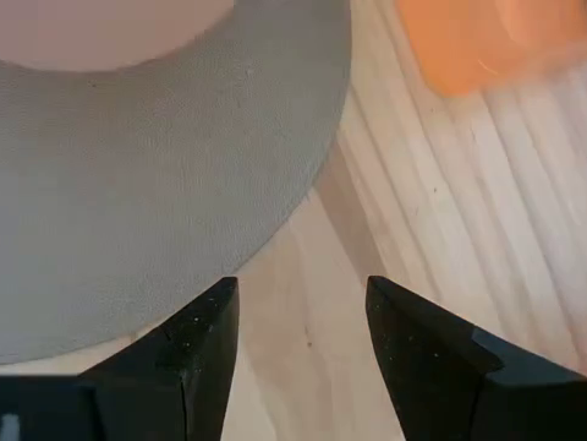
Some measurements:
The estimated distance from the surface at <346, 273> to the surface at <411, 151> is 8.7cm.
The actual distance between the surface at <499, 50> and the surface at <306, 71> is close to 14.7cm.
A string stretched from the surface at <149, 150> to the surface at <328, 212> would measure 10.1cm.
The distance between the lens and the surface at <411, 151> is 24.7cm.
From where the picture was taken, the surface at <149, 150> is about 19.5cm away.
